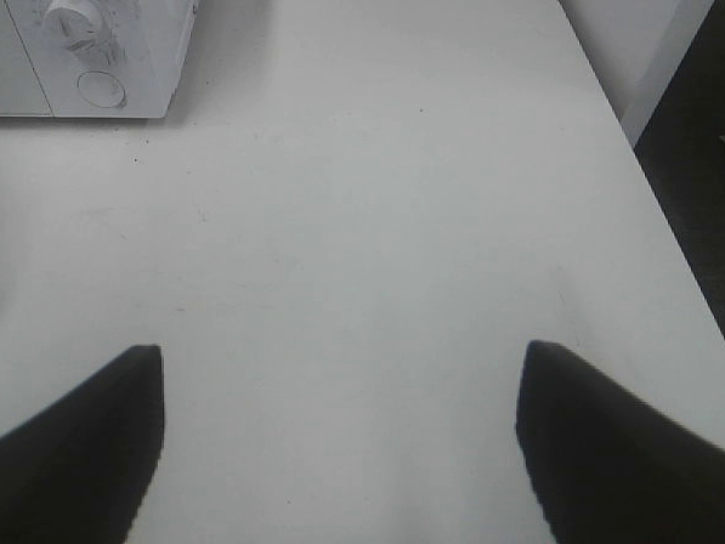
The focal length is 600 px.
Is the target, the dial located at [69, 16], left or right of where the fingers are? left
Is the dial located at [69, 16] beyond where the jaws end up after a 600 millimeters advance along their pointing direction? Write 1 for yes and 0 for no. 0
